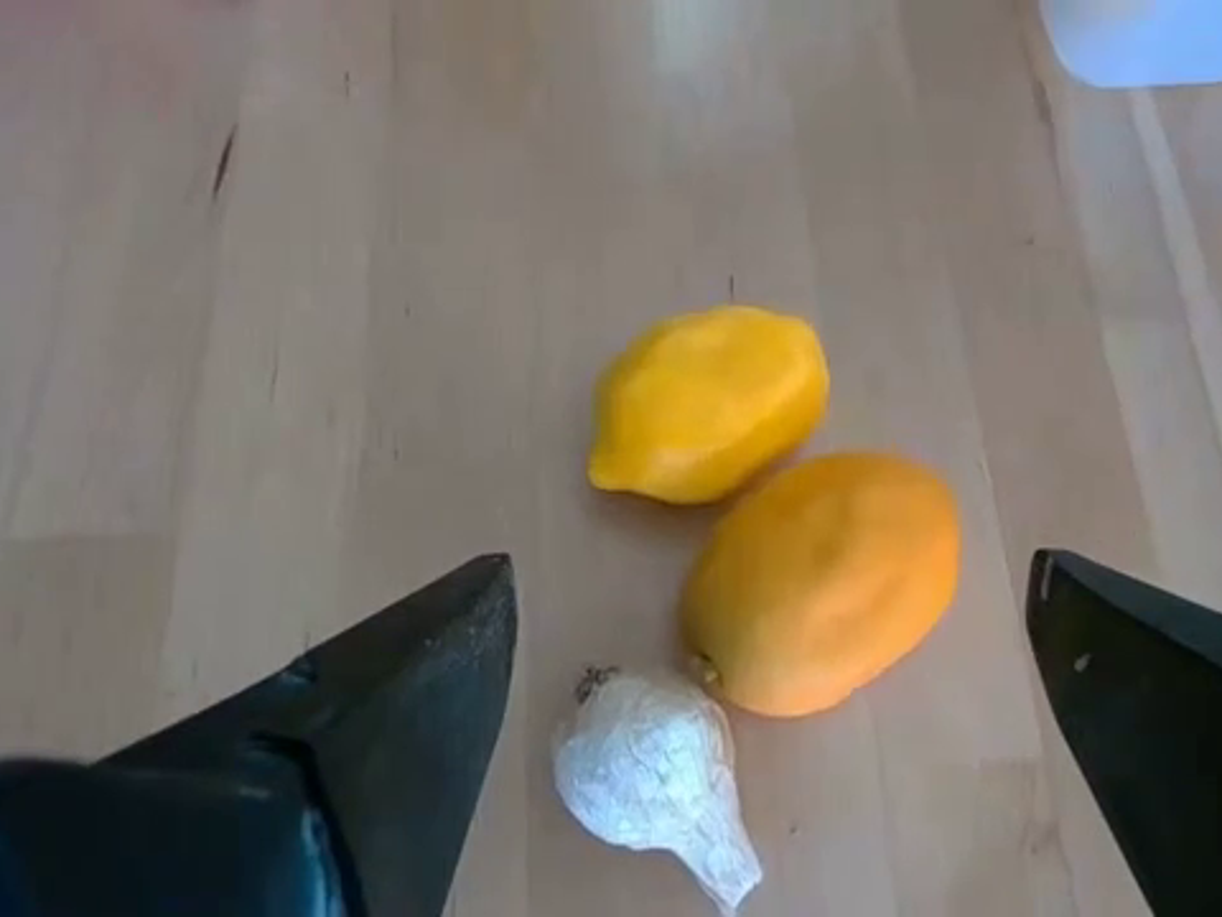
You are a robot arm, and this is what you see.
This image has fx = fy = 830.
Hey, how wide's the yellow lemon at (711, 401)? 0.063 m
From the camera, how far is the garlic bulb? 0.181 m
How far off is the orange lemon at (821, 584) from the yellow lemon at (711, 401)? 0.053 m
